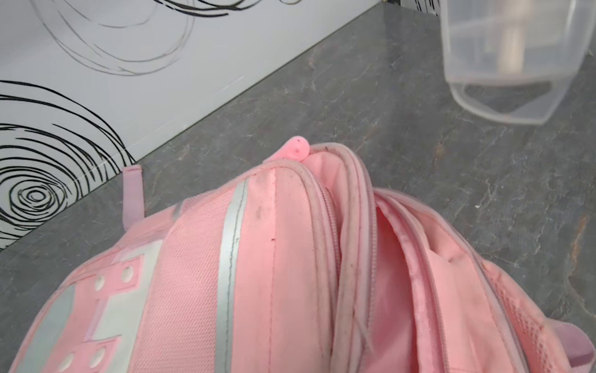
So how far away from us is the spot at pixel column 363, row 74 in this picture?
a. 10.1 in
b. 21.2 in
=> b.
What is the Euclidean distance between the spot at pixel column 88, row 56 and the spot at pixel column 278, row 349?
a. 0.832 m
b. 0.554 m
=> b.
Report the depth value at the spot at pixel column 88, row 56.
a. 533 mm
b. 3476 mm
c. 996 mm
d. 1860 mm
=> a.
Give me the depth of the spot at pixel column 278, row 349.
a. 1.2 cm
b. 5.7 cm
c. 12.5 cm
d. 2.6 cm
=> c.
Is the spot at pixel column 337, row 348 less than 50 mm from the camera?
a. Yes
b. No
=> b.
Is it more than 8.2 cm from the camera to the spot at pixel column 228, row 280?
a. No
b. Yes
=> b.
